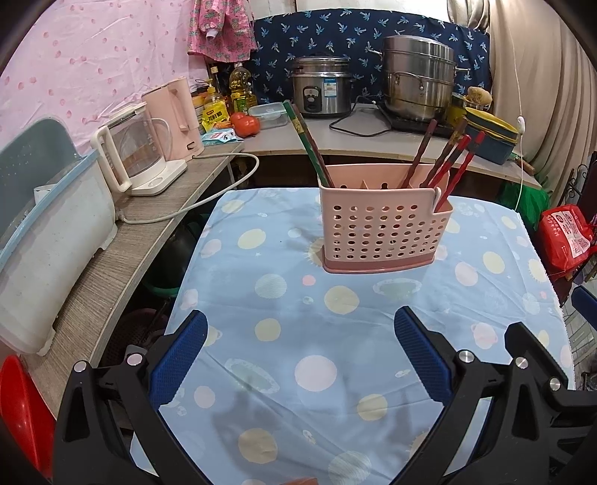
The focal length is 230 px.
the depth at point 443,356? Measure in mm. 66
Please estimate how far point 141,263 lies from point 237,60. Measure in mm. 1026
Compute the depth of point 237,60 in camera coordinates. Measure in mm. 810
